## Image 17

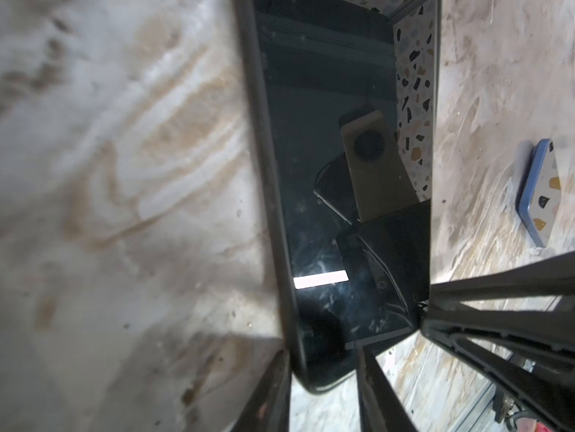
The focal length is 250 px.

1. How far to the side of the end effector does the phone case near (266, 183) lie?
0.017 m left.
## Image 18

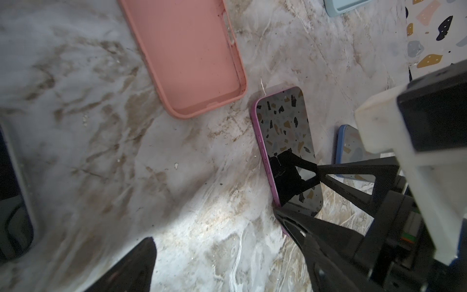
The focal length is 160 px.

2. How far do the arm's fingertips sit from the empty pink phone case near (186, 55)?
The fingertips are 0.130 m from the empty pink phone case near (186, 55).
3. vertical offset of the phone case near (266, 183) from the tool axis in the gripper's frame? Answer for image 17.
I'd say 0.063 m up.
